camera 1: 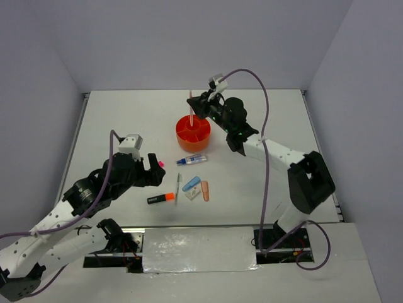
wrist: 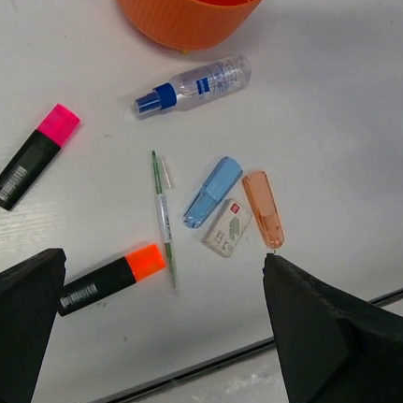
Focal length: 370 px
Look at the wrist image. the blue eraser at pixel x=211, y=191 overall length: 8.6cm
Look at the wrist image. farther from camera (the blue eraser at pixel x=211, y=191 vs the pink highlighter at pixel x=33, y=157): the blue eraser
